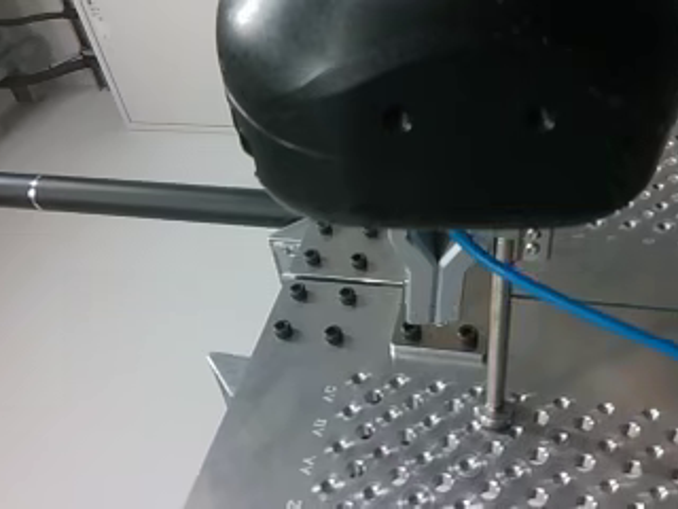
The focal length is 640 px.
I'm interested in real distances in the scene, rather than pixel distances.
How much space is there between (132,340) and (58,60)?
46.89 inches

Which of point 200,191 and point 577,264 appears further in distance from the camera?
point 200,191

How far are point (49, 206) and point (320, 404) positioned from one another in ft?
1.133

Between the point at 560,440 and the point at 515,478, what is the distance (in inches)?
1.17

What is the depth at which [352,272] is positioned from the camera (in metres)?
0.388

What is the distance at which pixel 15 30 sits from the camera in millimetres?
2043

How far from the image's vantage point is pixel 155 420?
3.941 feet

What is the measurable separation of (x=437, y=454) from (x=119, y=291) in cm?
129.1

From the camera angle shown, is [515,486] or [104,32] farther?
[104,32]

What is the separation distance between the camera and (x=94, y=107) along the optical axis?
2099 mm

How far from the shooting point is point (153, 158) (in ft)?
6.048

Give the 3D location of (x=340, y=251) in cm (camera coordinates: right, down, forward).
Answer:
(0.1, -0.2, 40.3)

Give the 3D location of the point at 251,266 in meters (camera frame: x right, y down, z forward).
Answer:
(-0.198, 0.027, 1.476)

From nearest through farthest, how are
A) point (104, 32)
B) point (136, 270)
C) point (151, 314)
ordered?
1. point (151, 314)
2. point (136, 270)
3. point (104, 32)

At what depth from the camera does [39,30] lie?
2058 millimetres

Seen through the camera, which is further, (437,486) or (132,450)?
(132,450)

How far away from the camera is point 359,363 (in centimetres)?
33.4

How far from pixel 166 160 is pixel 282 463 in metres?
1.636

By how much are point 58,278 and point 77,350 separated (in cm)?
24.8

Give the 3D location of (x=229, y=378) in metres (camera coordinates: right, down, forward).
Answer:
(-0.060, 0.068, 0.356)

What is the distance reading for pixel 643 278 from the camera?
352 millimetres

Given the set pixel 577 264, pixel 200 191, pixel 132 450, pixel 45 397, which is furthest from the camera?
pixel 45 397

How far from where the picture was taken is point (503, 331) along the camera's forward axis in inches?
10.12
